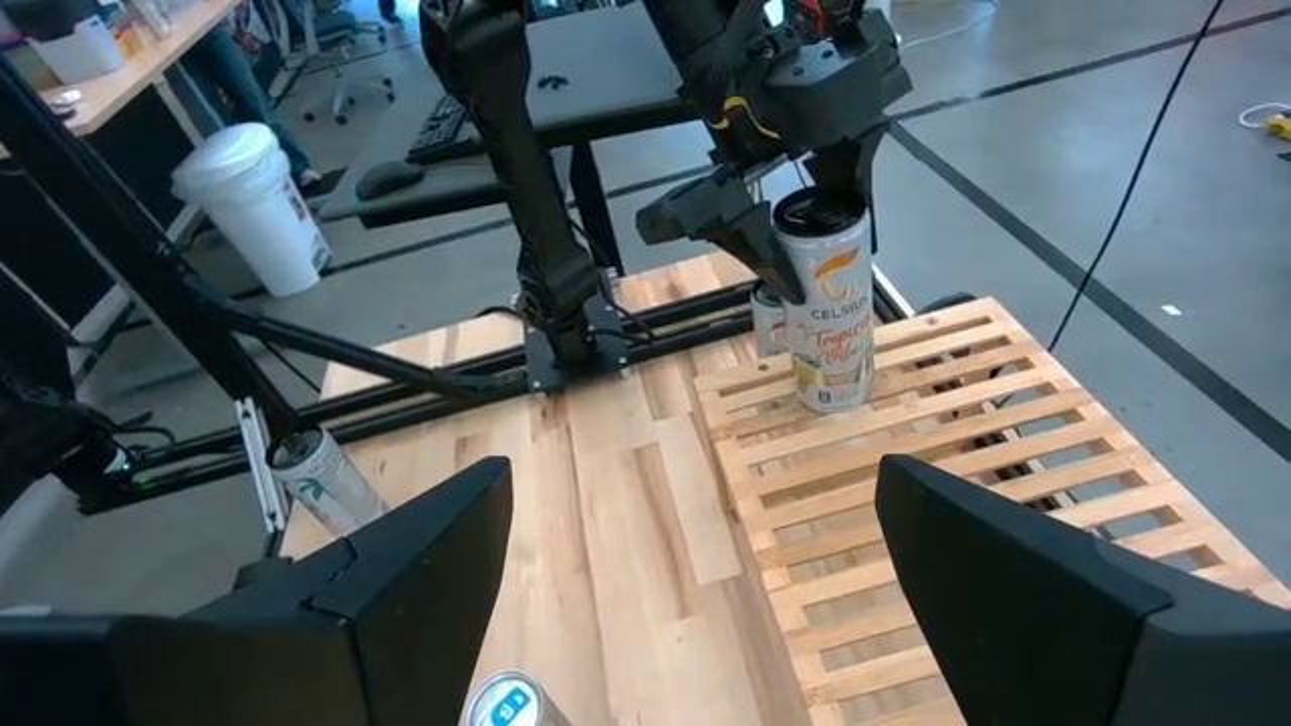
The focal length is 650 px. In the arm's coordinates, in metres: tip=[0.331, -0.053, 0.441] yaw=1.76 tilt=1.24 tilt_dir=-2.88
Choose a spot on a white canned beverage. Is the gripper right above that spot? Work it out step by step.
White canned beverage: pixel (822, 230)
Going straight down, the gripper lands: below the image
Offset right in the image: about 0.075 m
Offset up in the image: about 0.268 m
Image right, in the arm's axes = (cos(yaw), sin(yaw)) = (cos(1.76), sin(1.76)) = (-0.188, 0.982)
Image up, in the arm's axes = (-sin(yaw), cos(yaw)) = (-0.982, -0.188)
Move = offset right * image right + offset up * image up = 0.075 * (-0.188, 0.982) + 0.268 * (-0.982, -0.188) = (-0.277, 0.023) m
New position = tip + move = (0.331, -0.053) + (-0.277, 0.023) = (0.054, -0.030) m
Distance to move = sqrt((-0.277)^2 + 0.023^2) = 0.278 m
Lined up (within 0.02 m)? 0.278 >= 0.02, so no
